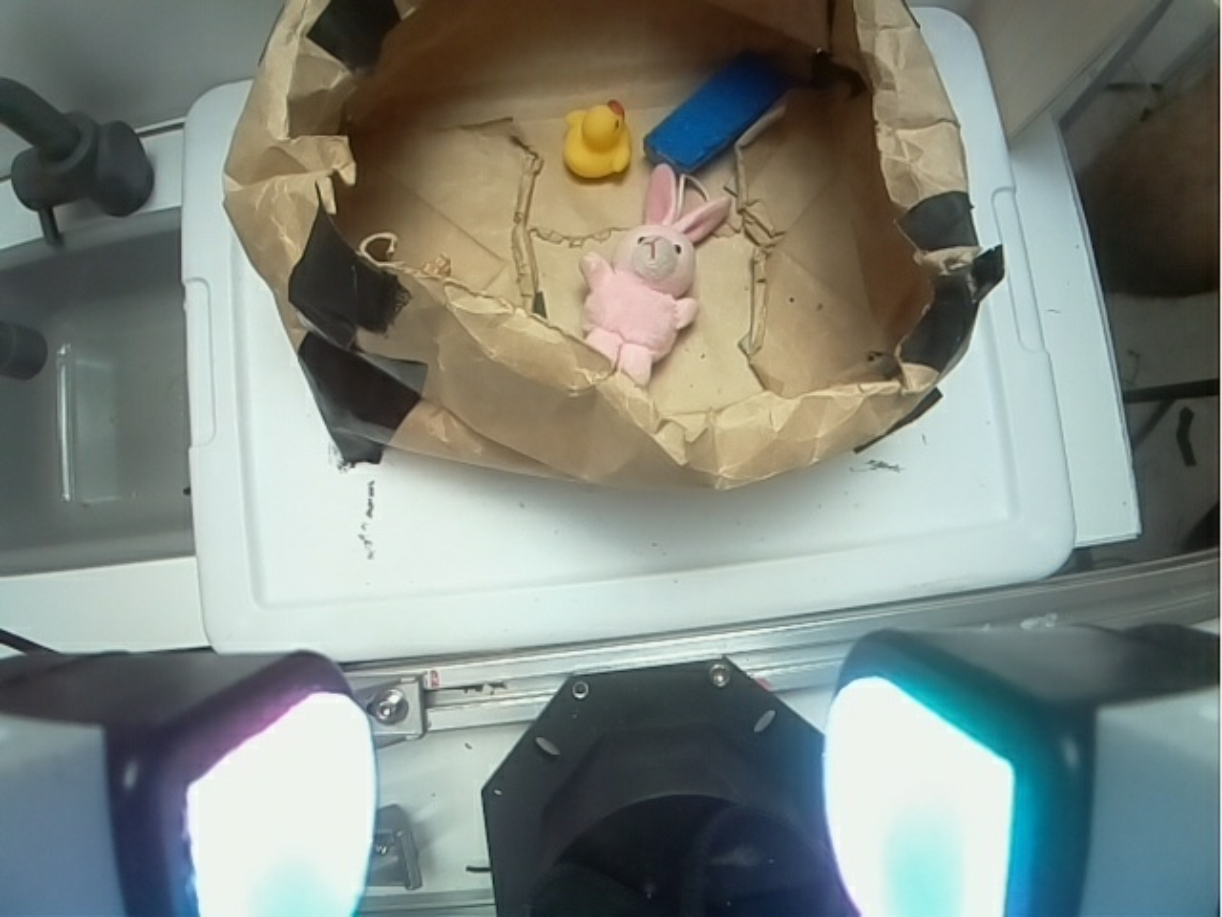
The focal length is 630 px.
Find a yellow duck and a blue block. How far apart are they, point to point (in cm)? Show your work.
Yellow duck: pixel (596, 142), depth ≈ 28.6 cm
Blue block: pixel (749, 85), depth ≈ 28.4 cm
Difference in the image plane ≈ 7.7 cm
Depth difference = 28.6 - 28.4 = 0.2 cm
Distance = √(difference in the image plane² + depth difference²) = √(7.7² + 0.2²) = 7.7 cm
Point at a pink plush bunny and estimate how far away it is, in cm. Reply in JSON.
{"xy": [638, 310], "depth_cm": 27.8}
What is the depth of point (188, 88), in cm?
31.7
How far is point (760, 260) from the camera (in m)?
0.30
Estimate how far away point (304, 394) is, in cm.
29.5
